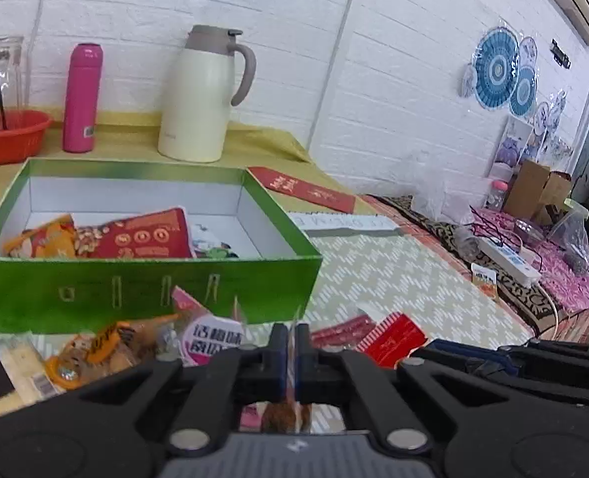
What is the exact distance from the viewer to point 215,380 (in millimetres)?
82

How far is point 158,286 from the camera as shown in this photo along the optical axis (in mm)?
255

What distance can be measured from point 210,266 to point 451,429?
22.6cm

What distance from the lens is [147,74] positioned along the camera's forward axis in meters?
0.654

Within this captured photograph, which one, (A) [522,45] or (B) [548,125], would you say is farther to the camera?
(B) [548,125]

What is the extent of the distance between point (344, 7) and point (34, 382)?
3.008ft

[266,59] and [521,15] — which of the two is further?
[521,15]

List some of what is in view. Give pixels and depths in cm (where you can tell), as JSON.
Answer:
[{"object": "clear-wrapped brown snack", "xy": [284, 415]}, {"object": "red envelope", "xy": [303, 189], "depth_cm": 66.8}, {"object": "cluttered side table", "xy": [538, 249], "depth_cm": 104.5}, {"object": "cream thermos jug", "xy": [201, 96], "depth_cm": 62.2}, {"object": "open green box", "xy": [139, 289], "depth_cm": 25.0}, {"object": "orange packet", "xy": [41, 238], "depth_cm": 26.1}]

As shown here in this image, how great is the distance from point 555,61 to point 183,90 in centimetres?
161.3

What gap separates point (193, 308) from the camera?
24.8 centimetres

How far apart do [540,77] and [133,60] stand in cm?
156.0

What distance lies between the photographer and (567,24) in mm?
1148

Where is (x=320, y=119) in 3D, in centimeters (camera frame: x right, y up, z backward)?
(6.3, 29.9, -88.9)

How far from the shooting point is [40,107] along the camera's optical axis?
1.875 ft

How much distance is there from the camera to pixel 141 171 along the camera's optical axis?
16.11 inches

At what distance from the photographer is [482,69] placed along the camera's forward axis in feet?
3.473

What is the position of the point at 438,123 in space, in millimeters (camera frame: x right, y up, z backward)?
(462, 373, -1087)

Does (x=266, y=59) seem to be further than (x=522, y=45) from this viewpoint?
No
